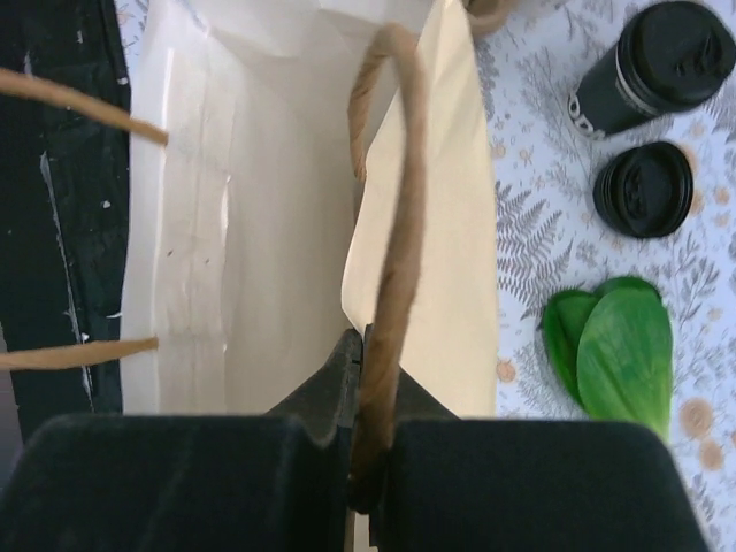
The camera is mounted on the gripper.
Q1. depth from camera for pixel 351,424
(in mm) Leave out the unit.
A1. 75

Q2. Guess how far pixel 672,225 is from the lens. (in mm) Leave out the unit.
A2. 433

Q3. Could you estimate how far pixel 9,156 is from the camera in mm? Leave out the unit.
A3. 372

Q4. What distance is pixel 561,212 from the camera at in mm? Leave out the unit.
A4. 444

